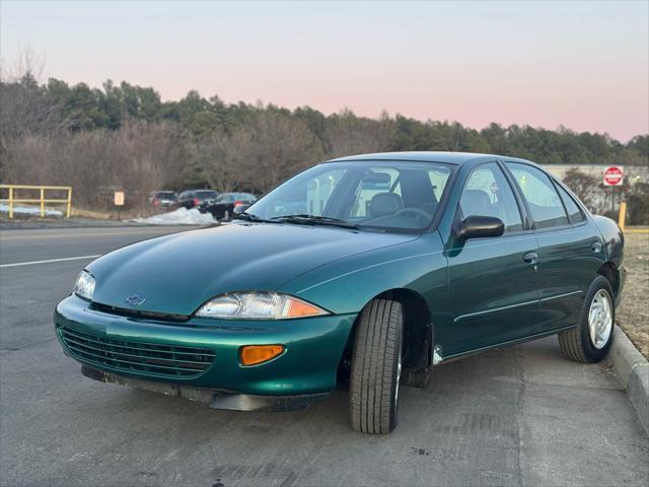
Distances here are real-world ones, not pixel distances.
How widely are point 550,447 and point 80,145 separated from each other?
29216 mm

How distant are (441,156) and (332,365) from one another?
2055 millimetres

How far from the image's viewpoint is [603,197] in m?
33.9

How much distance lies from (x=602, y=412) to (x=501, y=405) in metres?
0.61

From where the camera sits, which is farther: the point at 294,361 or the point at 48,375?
the point at 48,375

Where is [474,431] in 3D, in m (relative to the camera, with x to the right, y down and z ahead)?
(0.83, 1.04, 3.64)

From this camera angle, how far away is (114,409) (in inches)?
153

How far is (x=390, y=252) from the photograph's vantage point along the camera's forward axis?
3561 mm

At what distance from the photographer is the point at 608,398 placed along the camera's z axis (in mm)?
4359

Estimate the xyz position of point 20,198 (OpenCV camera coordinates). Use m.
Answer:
(-11.91, -1.77, 25.89)

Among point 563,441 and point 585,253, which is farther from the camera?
point 585,253

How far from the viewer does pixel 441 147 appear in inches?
2606

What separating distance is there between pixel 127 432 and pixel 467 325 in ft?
6.65

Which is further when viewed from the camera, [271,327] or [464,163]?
[464,163]

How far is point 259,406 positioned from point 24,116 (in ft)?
128

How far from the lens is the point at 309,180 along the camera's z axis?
4.91m

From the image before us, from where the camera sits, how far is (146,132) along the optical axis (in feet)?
138

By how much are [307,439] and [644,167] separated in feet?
120

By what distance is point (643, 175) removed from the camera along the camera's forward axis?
33812 mm

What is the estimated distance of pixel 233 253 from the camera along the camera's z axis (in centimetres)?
353

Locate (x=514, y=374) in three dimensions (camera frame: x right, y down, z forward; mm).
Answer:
(1398, 966, 4855)

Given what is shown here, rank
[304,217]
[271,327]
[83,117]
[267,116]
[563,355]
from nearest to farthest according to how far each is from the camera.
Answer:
[271,327], [304,217], [563,355], [267,116], [83,117]

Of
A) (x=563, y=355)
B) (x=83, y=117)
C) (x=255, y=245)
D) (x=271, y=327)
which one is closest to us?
(x=271, y=327)
